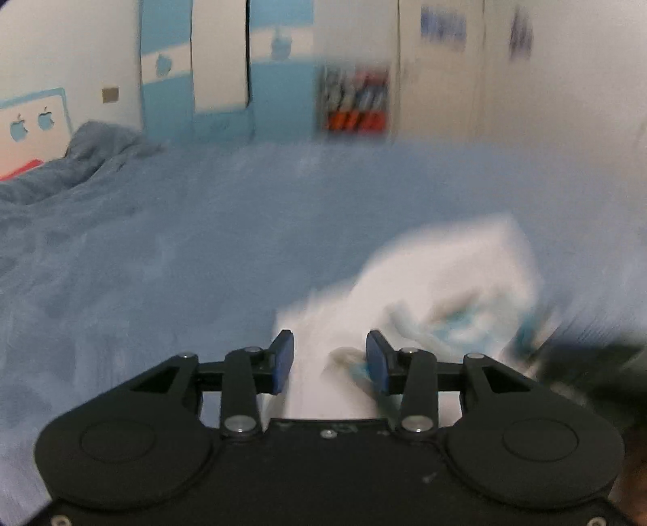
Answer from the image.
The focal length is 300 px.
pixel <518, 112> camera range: 169.2 centimeters
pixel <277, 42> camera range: 136.8 centimeters
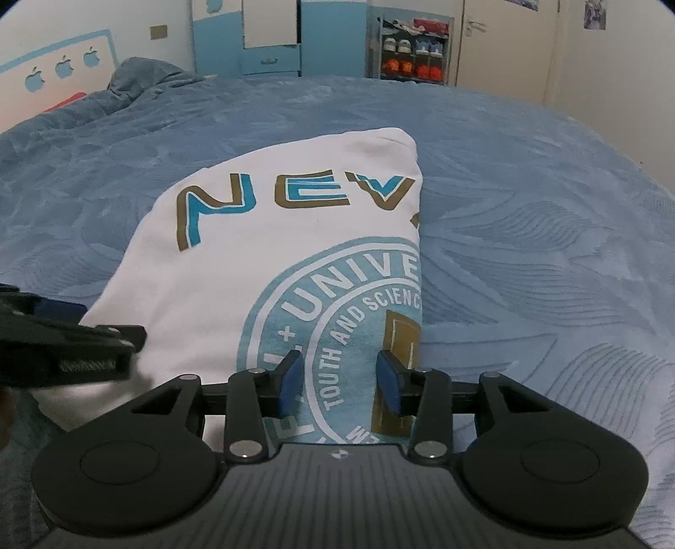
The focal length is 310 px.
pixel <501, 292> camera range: 20.9 centimeters
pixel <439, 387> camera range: 8.7 centimeters
